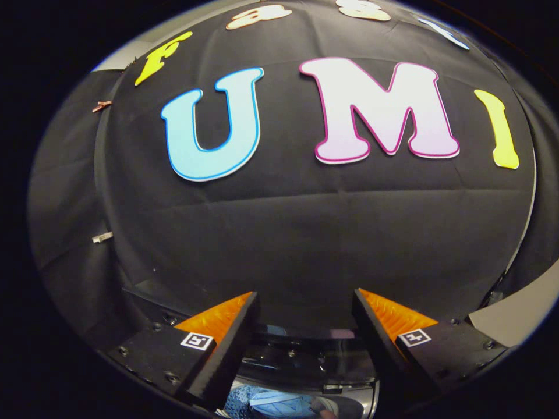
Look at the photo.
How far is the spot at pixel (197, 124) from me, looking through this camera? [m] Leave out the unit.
0.415
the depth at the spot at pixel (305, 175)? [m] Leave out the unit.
0.386
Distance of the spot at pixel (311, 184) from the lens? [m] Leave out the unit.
0.388
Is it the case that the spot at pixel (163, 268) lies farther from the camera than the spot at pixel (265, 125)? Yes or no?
Yes.
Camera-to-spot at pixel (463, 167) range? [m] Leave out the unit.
0.278
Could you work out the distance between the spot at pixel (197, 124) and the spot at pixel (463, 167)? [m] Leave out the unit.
0.667
